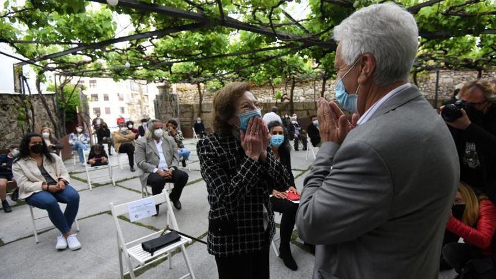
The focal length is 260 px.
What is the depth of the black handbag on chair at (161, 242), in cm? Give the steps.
Endpoints: (143, 250), (179, 234)
True size ≈ 36.9 cm
Size in the image = √((179 − 143)² + (250 − 234)²) = 39 px
Distance = focal length × true size ÷ size in the image = 260 × 36.9 ÷ 39 = 246.0 cm
